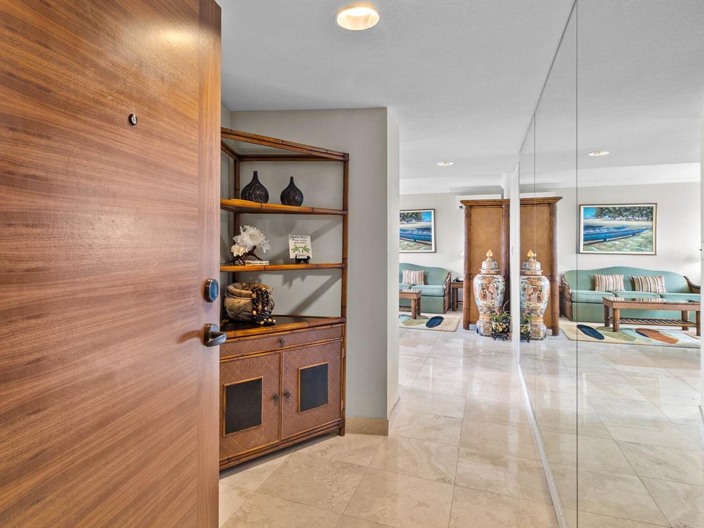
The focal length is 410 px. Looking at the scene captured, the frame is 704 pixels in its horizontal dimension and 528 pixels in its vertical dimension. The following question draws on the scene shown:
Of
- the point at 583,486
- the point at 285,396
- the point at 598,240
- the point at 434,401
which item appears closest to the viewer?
the point at 598,240

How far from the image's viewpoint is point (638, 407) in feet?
3.44

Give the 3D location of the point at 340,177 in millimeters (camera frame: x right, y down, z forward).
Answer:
(-98, -613, 2879)

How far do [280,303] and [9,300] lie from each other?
2286 mm

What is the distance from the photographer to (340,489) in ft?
6.92

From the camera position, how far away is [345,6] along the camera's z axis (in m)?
1.64

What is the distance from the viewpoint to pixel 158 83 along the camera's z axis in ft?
3.19

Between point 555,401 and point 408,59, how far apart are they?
1.87 meters

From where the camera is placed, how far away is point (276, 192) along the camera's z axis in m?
2.86

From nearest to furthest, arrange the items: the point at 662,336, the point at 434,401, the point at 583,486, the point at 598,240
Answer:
the point at 662,336
the point at 598,240
the point at 583,486
the point at 434,401

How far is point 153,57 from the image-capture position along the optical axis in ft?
3.13

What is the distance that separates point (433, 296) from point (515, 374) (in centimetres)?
359

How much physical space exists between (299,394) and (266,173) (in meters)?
1.51

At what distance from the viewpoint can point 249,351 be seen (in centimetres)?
225

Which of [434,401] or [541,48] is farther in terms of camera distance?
[434,401]

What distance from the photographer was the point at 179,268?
42.1 inches

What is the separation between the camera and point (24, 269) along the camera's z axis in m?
0.64

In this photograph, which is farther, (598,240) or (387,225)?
(387,225)

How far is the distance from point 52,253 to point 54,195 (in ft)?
0.35

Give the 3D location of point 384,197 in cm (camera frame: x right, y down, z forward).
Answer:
(21, -46, 283)

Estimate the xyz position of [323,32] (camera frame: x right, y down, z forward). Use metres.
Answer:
(-0.14, -1.06, 1.84)

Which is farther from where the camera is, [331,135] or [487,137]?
[487,137]

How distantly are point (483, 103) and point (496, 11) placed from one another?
45.5 inches
